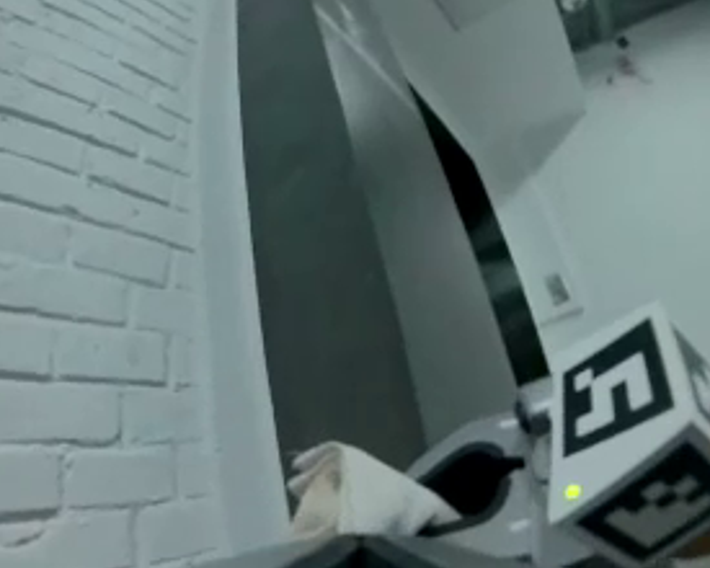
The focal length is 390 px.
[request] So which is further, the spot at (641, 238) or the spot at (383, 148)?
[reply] Of the spot at (641, 238) and the spot at (383, 148), the one with the larger depth is the spot at (641, 238).
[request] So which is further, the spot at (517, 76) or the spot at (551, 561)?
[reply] Of the spot at (517, 76) and the spot at (551, 561), the one with the larger depth is the spot at (517, 76).
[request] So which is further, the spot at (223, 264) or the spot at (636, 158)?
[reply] Of the spot at (223, 264) and the spot at (636, 158), the one with the larger depth is the spot at (636, 158).
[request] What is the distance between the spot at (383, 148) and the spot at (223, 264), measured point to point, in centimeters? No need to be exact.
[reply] The estimated distance from the spot at (223, 264) to the spot at (383, 148) is 27 centimeters.
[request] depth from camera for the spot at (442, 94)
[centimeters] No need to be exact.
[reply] The photo places the spot at (442, 94) at a depth of 236 centimeters.
